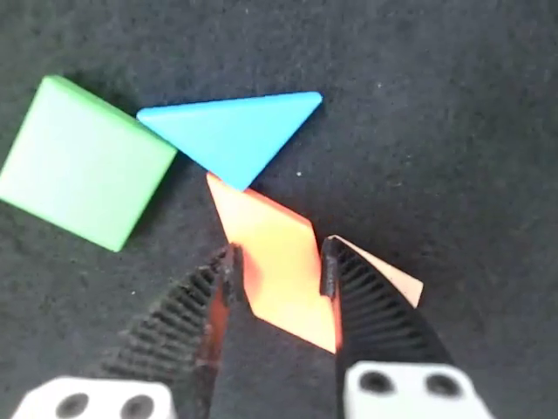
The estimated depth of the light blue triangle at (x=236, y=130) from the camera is 4.1 in.
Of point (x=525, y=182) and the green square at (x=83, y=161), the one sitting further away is point (x=525, y=182).
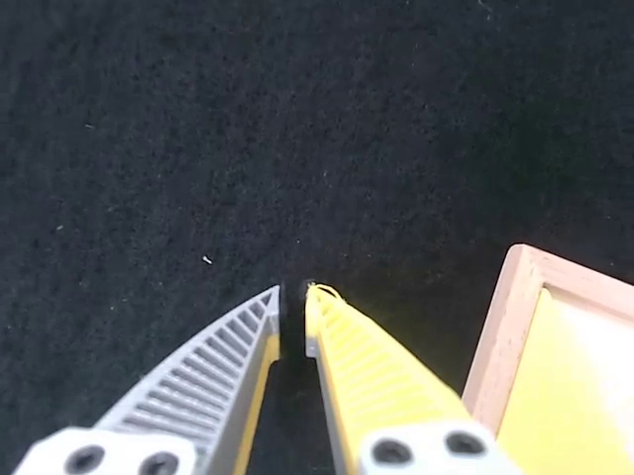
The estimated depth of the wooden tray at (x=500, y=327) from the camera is 5.4 in.
